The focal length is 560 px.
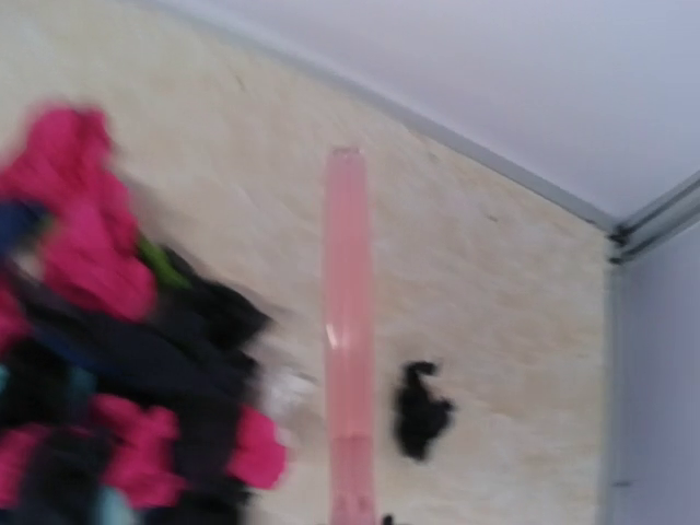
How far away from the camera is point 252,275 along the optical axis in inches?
13.99

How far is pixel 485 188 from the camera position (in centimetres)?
48.0

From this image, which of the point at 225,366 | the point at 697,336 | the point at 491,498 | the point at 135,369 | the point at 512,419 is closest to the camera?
the point at 135,369

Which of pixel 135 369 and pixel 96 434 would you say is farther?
pixel 135 369

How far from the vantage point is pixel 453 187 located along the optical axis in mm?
466

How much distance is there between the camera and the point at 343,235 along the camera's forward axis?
398 mm

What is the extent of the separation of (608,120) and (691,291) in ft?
0.587

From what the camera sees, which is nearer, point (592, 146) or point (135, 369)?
point (135, 369)

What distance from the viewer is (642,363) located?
493mm

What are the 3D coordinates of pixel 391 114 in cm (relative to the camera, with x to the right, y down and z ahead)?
(4.1, -13.1, 48.2)

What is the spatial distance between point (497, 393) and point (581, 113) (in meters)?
0.262

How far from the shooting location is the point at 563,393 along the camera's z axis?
16.23 inches

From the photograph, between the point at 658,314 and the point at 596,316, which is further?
the point at 658,314

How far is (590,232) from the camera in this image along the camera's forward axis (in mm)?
514

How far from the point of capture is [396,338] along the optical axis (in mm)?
376

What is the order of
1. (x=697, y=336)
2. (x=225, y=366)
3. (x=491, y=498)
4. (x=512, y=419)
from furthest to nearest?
(x=697, y=336) > (x=512, y=419) > (x=491, y=498) > (x=225, y=366)

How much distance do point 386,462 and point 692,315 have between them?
329mm

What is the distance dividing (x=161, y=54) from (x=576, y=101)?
353 millimetres

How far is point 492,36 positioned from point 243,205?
0.245m

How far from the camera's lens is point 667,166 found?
49.0 centimetres

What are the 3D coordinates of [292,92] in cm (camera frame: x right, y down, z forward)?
(-4.3, -14.0, 44.7)

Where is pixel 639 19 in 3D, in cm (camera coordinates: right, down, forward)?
(22.9, -18.9, 38.2)

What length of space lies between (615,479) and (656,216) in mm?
272
